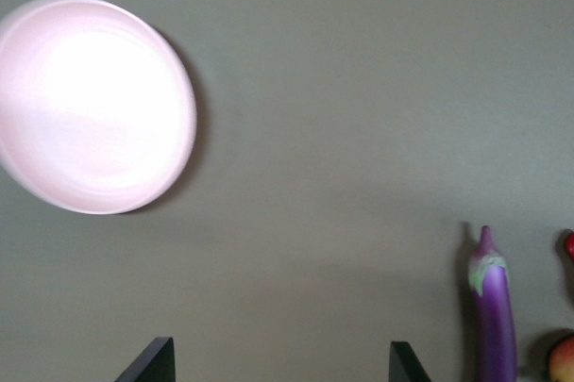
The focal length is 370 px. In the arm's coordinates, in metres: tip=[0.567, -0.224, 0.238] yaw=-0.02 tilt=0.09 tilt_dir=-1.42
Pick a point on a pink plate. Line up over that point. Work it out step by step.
Pink plate: at (93, 103)
Going straight down, the gripper lands at: (292, 243)
Offset right in the picture: about -0.192 m
Offset up in the picture: about 0.149 m
Picture right, in the arm's axes = (cos(yaw), sin(yaw)) = (cos(-0.02), sin(-0.02)) = (1.000, -0.020)
Picture up, in the arm's axes = (-sin(yaw), cos(yaw)) = (0.020, 1.000)
Move = offset right * picture right + offset up * picture up = -0.192 * (1.000, -0.020) + 0.149 * (0.020, 1.000) = (-0.189, 0.153) m
Target = tip + move = (0.567, -0.224) + (-0.189, 0.153) = (0.378, -0.071) m
Distance to move = sqrt((-0.189)^2 + 0.153^2) = 0.243 m
Lined up before moving (within 0.02 m)? 0.243 >= 0.02, so no
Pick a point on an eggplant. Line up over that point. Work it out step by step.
Eggplant: at (492, 324)
Going straight down, the gripper lands at: (292, 243)
Offset right in the picture: about 0.209 m
Offset up in the picture: about -0.087 m
Picture right, in the arm's axes = (cos(yaw), sin(yaw)) = (cos(-0.02), sin(-0.02)) = (1.000, -0.020)
Picture up, in the arm's axes = (-sin(yaw), cos(yaw)) = (0.020, 1.000)
Move = offset right * picture right + offset up * picture up = 0.209 * (1.000, -0.020) + (-0.087) * (0.020, 1.000) = (0.207, -0.091) m
Target = tip + move = (0.567, -0.224) + (0.207, -0.091) = (0.774, -0.315) m
Distance to move = sqrt(0.207^2 + (-0.091)^2) = 0.226 m
Lined up before moving (within 0.02 m)? 0.226 >= 0.02, so no
